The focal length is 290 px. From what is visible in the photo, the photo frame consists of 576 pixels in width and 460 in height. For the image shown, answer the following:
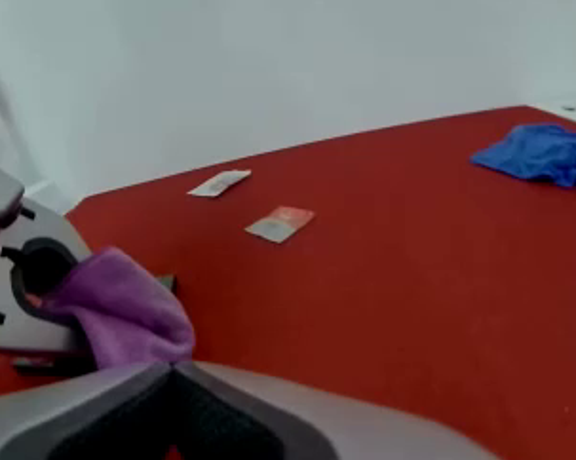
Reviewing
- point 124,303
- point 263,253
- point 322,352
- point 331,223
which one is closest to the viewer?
point 124,303

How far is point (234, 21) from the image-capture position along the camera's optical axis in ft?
1.680

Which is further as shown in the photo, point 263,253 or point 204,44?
point 204,44

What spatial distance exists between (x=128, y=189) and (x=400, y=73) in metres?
0.676

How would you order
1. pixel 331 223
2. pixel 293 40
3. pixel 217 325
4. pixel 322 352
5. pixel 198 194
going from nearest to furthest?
pixel 322 352 < pixel 217 325 < pixel 331 223 < pixel 198 194 < pixel 293 40

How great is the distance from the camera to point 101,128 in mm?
554

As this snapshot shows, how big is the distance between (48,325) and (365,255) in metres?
0.277

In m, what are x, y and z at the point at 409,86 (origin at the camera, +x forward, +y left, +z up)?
(0.630, -0.285, 0.303)

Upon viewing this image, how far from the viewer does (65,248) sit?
14.2 cm

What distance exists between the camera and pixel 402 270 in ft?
0.907

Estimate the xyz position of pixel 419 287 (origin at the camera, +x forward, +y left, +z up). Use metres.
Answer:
(0.256, -0.113, -0.048)

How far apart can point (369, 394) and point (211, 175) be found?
496mm

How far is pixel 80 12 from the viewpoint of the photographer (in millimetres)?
421

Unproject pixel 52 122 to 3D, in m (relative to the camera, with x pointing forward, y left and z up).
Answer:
(0.516, 0.557, 0.279)

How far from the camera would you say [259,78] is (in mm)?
575

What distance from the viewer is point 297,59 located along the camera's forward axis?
0.571 meters

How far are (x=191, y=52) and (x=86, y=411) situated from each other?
2.122ft

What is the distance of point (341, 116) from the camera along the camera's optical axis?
2.101ft

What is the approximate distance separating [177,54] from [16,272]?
58.0 cm

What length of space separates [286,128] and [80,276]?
0.567 m

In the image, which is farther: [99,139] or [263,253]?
[99,139]

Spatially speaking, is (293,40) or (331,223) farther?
(293,40)

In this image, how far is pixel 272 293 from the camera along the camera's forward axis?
0.269 meters
